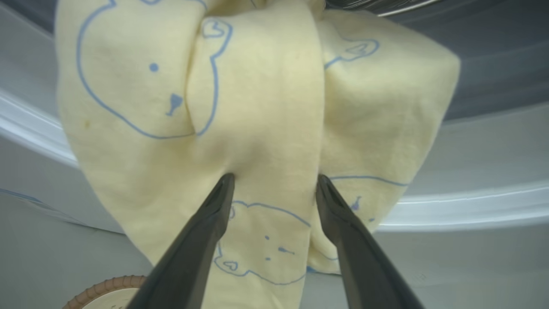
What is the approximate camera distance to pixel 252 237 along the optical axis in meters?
0.118

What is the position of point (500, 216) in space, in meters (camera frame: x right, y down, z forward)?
(0.133, 0.039, 0.118)

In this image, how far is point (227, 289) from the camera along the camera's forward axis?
0.143 meters

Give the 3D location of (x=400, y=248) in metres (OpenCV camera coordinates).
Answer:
(0.104, 0.081, 0.173)

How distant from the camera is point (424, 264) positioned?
219 mm

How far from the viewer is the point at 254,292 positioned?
141mm

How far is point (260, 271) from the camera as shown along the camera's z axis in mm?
129

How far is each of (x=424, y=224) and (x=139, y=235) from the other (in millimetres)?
177

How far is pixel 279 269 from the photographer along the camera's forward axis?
4.83 inches

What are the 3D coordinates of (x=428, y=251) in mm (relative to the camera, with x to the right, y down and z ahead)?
(129, 85, 174)

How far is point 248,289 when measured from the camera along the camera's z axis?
14.1 centimetres

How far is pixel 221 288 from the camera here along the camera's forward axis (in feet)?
0.470

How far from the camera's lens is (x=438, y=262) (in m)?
0.206

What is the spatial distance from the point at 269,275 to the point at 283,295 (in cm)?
2.3
